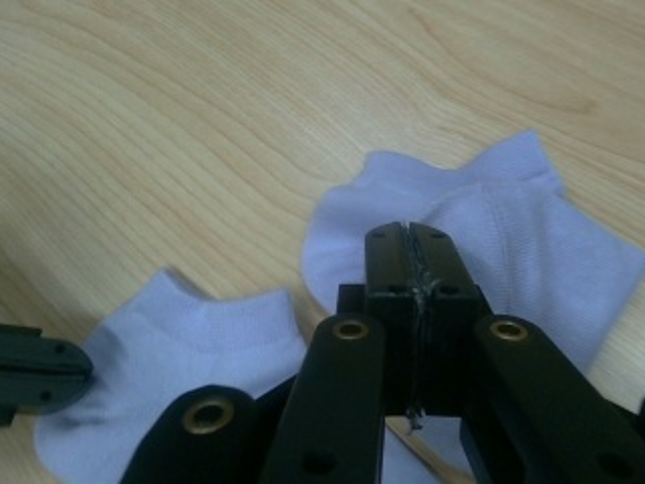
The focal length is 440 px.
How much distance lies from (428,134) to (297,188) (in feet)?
0.196

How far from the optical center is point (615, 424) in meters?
0.049

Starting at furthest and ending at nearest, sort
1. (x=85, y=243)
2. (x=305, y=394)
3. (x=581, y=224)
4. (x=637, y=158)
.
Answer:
1. (x=85, y=243)
2. (x=637, y=158)
3. (x=581, y=224)
4. (x=305, y=394)

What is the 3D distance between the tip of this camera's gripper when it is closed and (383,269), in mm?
27

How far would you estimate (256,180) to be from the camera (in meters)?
0.189

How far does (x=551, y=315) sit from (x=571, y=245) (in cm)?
2.4

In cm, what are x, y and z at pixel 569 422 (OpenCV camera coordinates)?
(3.0, 2.2, 5.0)

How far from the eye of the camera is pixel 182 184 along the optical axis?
19.5cm

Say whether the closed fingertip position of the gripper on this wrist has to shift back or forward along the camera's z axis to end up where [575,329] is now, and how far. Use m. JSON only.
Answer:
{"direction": "forward", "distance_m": 0.020}

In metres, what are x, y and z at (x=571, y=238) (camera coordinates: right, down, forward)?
(0.082, -0.001, 0.137)

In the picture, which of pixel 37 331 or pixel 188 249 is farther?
pixel 188 249

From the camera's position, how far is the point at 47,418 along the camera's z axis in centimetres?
16.0

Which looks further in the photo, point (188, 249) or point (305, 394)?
point (188, 249)

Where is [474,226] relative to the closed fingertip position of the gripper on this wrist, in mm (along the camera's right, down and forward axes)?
(31, -11, 27)

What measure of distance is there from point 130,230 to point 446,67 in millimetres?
155

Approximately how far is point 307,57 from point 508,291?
14.6 cm

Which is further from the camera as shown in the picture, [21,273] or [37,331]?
[21,273]

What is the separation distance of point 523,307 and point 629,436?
0.087 metres

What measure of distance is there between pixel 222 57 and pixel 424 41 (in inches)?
3.87

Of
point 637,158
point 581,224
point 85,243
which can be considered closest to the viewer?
point 581,224

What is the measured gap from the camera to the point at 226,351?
5.98 inches

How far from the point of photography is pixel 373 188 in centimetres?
17.2

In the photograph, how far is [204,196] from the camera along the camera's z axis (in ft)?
0.626

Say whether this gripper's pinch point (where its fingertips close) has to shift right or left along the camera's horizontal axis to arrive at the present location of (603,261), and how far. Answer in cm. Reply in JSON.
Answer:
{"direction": "right", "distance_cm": 7.3}

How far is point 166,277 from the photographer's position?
170mm

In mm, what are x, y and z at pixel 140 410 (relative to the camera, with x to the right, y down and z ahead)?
(-63, 58, 157)

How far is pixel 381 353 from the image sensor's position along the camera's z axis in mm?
65
